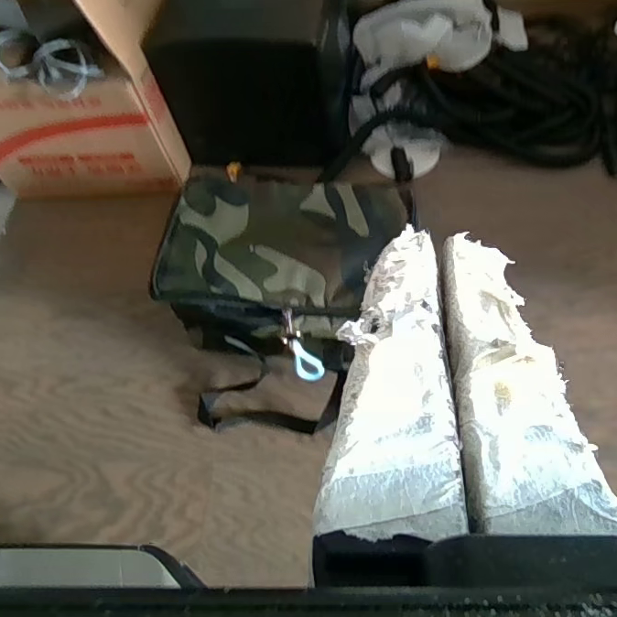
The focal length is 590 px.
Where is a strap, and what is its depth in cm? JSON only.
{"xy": [271, 418], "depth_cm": 78.6}
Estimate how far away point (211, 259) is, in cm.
72.5
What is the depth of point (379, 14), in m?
1.055
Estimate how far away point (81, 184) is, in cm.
100.2
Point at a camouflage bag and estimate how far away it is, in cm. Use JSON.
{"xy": [276, 243], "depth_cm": 73.5}
